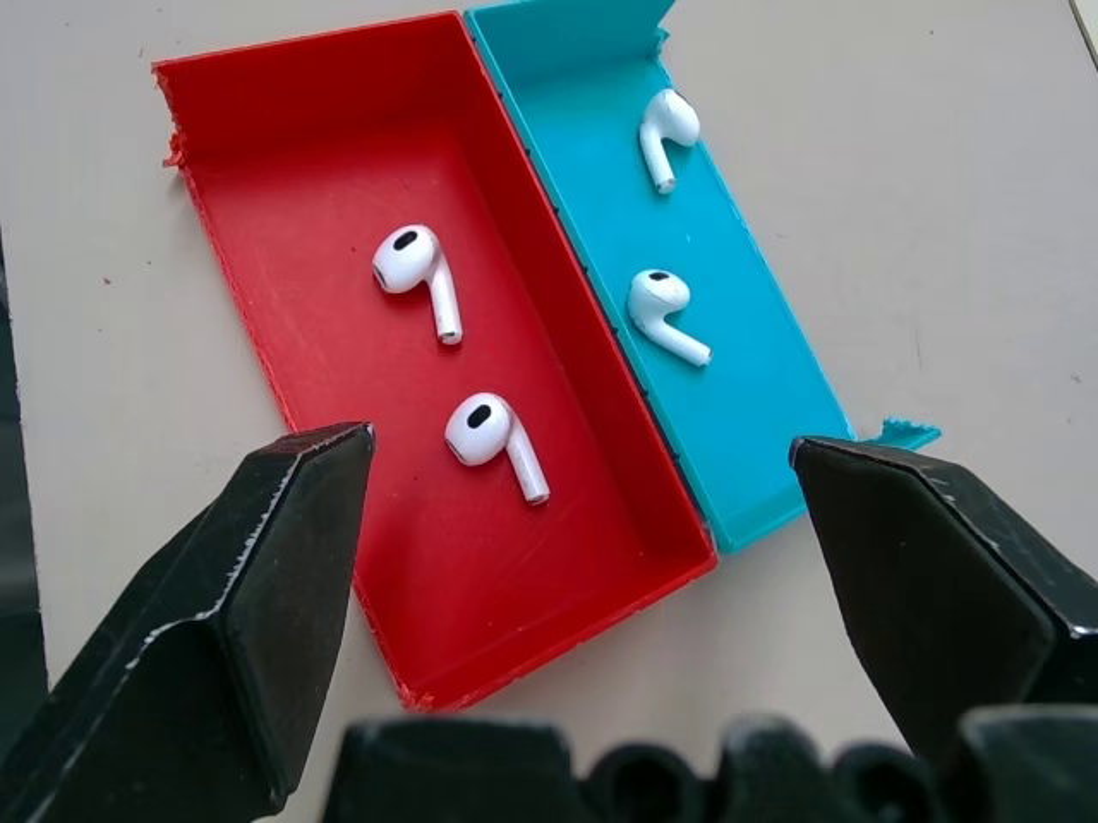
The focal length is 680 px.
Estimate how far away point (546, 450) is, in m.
0.173
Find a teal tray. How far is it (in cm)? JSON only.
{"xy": [577, 69], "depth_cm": 20.2}
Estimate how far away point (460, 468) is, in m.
0.167
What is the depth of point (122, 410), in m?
0.152
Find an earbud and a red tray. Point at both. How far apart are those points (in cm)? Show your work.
Earbud: pixel (409, 258), depth ≈ 16.5 cm
Red tray: pixel (326, 141), depth ≈ 17.7 cm
Offset in the image plane ≈ 4.1 cm
Depth offset = 17.7 − 16.5 = 1.2 cm
Distance = √(offset in the image plane² + depth offset²) = √(4.1² + 1.2²) = 4.3 cm
